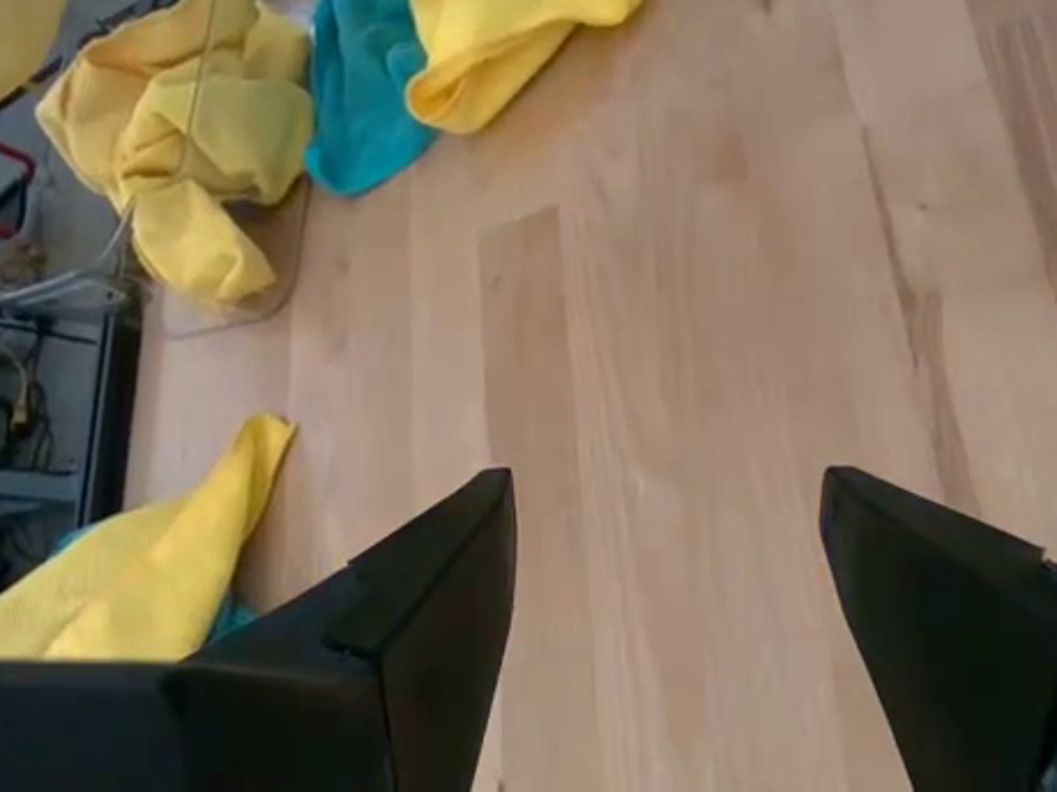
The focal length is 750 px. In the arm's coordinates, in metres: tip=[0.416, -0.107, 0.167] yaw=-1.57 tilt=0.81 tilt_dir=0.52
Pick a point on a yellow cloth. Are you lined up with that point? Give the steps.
Yellow cloth: at (162, 160)
Spot straight below the gripper: (860, 586)
Error right in the image: about -0.338 m
Error up in the image: about 0.236 m
Image right, in the arm's axes = (cos(yaw), sin(yaw)) = (cos(-1.57), sin(-1.57)) = (0.001, -1.000)
Image up, in the arm's axes = (-sin(yaw), cos(yaw)) = (1.000, 0.001)
Move = error right * image right + error up * image up = -0.338 * (0.001, -1.000) + 0.236 * (1.000, 0.001) = (0.236, 0.338) m
New position = tip + move = (0.416, -0.107) + (0.236, 0.338) = (0.652, 0.231) m
Distance to move = sqrt(0.236^2 + 0.338^2) = 0.412 m
Lined up (within 0.02 m)? 0.412 >= 0.02, so no
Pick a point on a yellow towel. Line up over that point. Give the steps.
Yellow towel: at (498, 10)
Spot straight below the gripper: (860, 586)
Error right in the image: about -0.131 m
Error up in the image: about 0.270 m
Image right, in the arm's axes = (cos(yaw), sin(yaw)) = (cos(-1.57), sin(-1.57)) = (0.001, -1.000)
Image up, in the arm's axes = (-sin(yaw), cos(yaw)) = (1.000, 0.001)
Move = error right * image right + error up * image up = -0.131 * (0.001, -1.000) + 0.270 * (1.000, 0.001) = (0.270, 0.131) m
New position = tip + move = (0.416, -0.107) + (0.270, 0.131) = (0.686, 0.024) m
Distance to move = sqrt(0.270^2 + 0.131^2) = 0.300 m
Lined up to begin with (within 0.02 m)? 0.300 >= 0.02, so no
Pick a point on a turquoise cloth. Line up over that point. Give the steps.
Turquoise cloth: at (371, 139)
Spot straight below the gripper: (860, 586)
Error right in the image: about -0.243 m
Error up in the image: about 0.258 m
Image right, in the arm's axes = (cos(yaw), sin(yaw)) = (cos(-1.57), sin(-1.57)) = (0.001, -1.000)
Image up, in the arm's axes = (-sin(yaw), cos(yaw)) = (1.000, 0.001)
Move = error right * image right + error up * image up = -0.243 * (0.001, -1.000) + 0.258 * (1.000, 0.001) = (0.258, 0.243) m
New position = tip + move = (0.416, -0.107) + (0.258, 0.243) = (0.674, 0.136) m
Distance to move = sqrt(0.258^2 + 0.243^2) = 0.354 m
Lined up to begin with (within 0.02 m)? 0.354 >= 0.02, so no
